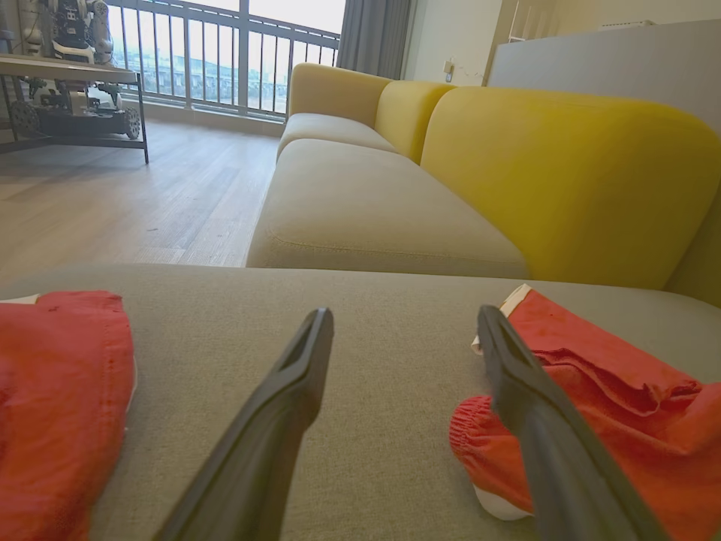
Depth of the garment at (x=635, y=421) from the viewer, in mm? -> About 232 mm.
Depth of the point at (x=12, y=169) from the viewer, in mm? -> About 1800 mm.
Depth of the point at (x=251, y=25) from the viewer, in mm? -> About 3450 mm.
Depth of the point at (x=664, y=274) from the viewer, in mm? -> About 735 mm.
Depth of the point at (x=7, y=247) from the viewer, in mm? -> About 1175 mm.
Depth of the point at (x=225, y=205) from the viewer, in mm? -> About 1762 mm.
